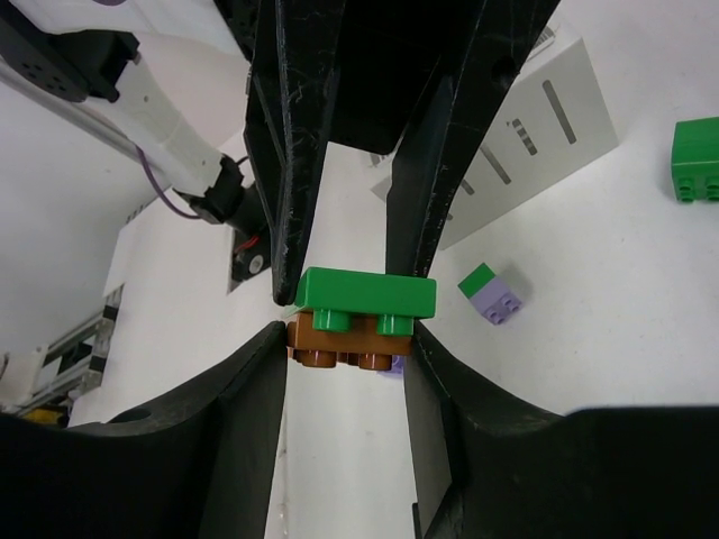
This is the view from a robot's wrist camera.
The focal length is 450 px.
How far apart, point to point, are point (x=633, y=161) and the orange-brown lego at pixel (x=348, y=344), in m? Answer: Roughly 0.37 m
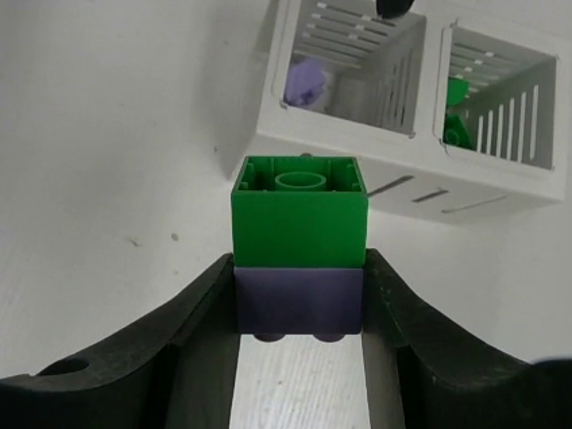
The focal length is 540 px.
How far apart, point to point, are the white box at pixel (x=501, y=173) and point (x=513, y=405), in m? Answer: Roughly 0.28 m
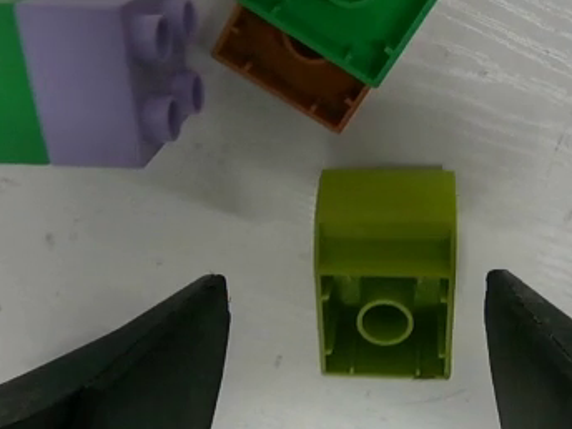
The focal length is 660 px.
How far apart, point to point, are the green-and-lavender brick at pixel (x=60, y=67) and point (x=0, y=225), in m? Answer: Roughly 0.08 m
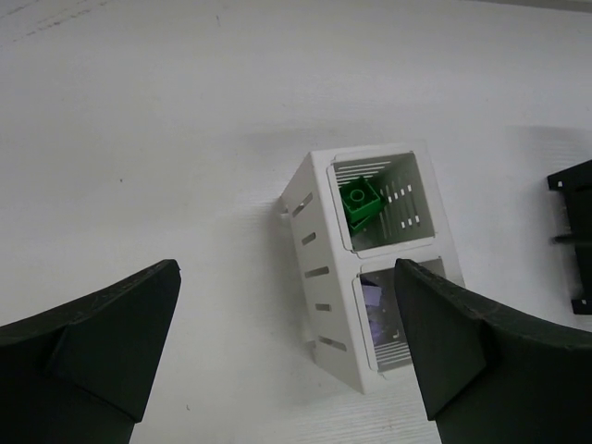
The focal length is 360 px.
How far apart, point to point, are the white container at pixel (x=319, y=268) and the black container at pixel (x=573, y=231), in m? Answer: Roughly 0.37 m
